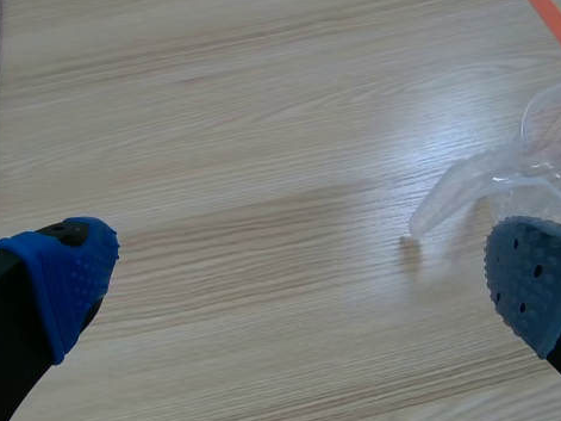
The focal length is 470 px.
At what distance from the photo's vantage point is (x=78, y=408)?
0.296 metres

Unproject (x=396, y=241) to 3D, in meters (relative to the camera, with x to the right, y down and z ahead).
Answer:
(0.084, 0.023, 0.344)

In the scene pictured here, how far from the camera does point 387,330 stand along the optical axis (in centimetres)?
31.5

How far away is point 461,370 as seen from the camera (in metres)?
0.302

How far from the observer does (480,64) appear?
421mm

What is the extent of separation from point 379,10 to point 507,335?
31.7cm

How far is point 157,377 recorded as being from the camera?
0.304 meters

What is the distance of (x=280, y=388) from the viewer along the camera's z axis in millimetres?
300

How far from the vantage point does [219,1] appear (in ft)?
1.540

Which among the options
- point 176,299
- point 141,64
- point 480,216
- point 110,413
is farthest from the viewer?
point 141,64

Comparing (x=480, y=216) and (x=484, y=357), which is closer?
(x=484, y=357)

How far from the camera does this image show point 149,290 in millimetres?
332

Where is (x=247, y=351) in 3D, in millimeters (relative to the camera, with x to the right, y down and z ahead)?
(-22, 94, 311)

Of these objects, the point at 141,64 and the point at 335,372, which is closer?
the point at 335,372

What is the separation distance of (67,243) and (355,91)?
13.92 inches

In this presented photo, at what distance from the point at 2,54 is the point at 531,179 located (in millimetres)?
469

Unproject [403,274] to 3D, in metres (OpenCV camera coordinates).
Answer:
(0.086, 0.045, 0.333)

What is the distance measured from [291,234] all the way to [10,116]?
10.89 inches

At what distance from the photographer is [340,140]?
1.271 feet

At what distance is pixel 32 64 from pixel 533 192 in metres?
0.435

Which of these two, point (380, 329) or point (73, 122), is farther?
point (73, 122)

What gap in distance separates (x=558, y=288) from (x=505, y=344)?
252mm

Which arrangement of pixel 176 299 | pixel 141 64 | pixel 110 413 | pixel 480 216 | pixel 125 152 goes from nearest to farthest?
pixel 110 413, pixel 176 299, pixel 480 216, pixel 125 152, pixel 141 64
